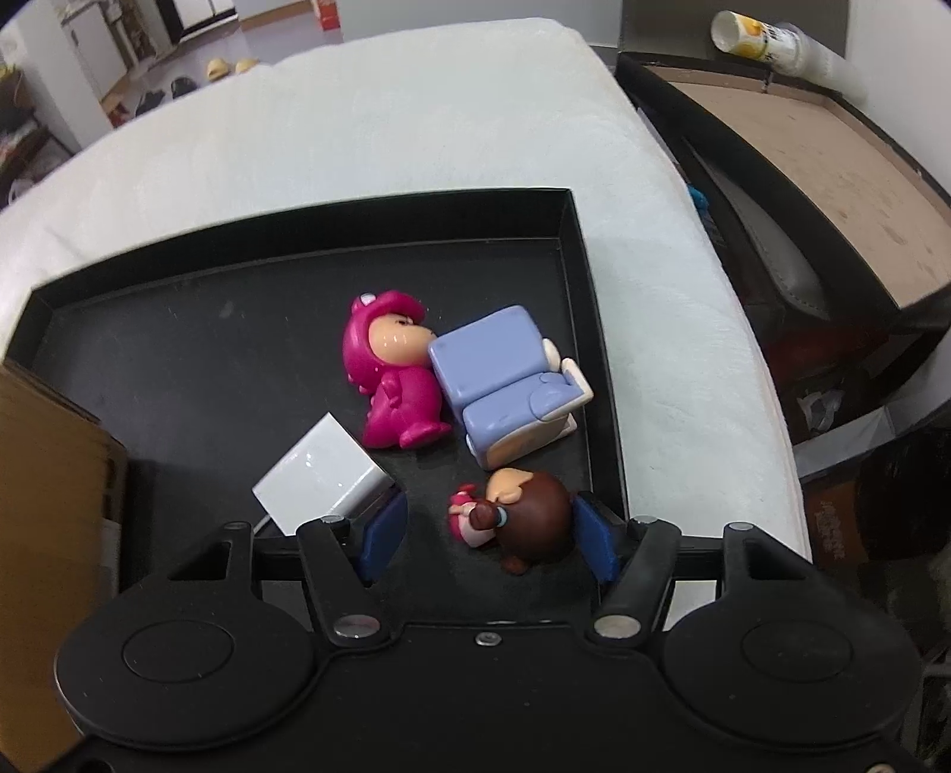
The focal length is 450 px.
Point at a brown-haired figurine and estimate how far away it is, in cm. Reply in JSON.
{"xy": [526, 508], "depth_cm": 13.6}
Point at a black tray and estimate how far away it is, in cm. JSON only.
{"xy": [200, 345], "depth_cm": 19.9}
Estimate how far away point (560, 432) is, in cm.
16.7
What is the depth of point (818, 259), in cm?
22.1
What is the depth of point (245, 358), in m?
0.19
